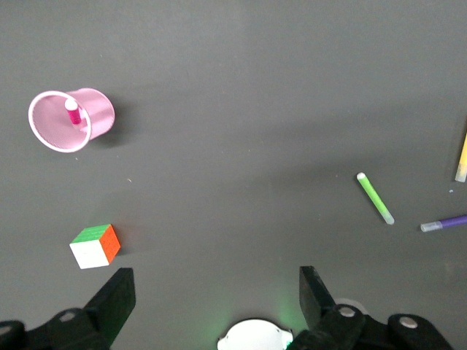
Question: With y pointing up, when moving the mouse from the pink marker near <71, 109> to the small colour cube near <95, 247>, is the vertical offset negative or positive?
Answer: negative

Question: Turn the image upside down: which of the small colour cube near <95, 247> or the green marker near <362, 178> would now appear higher?
Answer: the small colour cube

Question: Tapping the pink cup on its left edge sends it which way, away from the centre or toward the centre of the image?
Answer: toward the centre

Question: Suppose the green marker near <362, 178> slid a tiny bit left within the picture. Would its on-screen distance from the pink cup grow?
Answer: no

Question: In which direction, right or left, would the green marker near <362, 178> travel across the frame if it were taken away from the middle?
Answer: right

